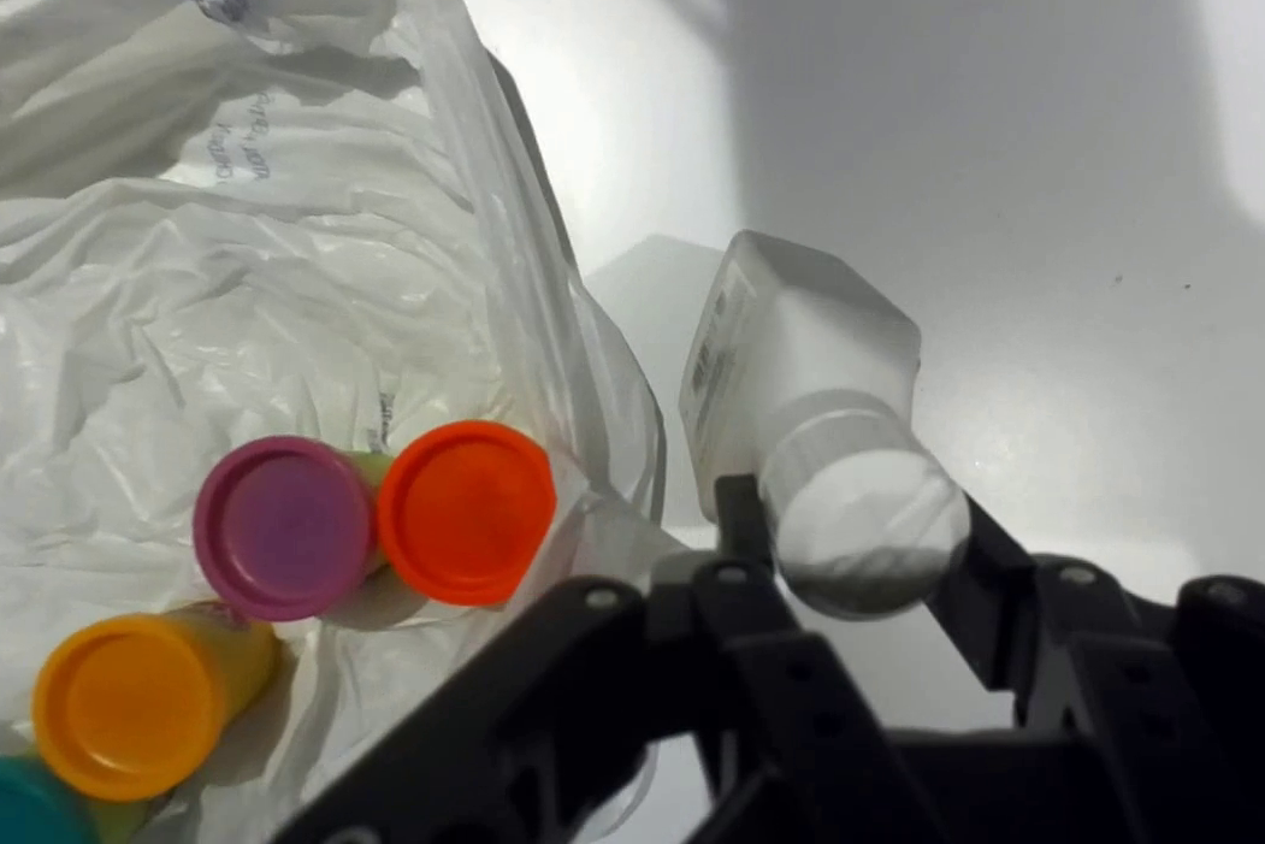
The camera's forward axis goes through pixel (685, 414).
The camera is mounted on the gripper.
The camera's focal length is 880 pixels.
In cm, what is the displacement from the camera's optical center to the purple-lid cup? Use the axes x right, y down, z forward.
(-11.0, 3.8, 24.4)
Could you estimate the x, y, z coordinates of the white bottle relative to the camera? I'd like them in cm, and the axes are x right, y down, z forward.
(2.3, -1.3, 17.2)
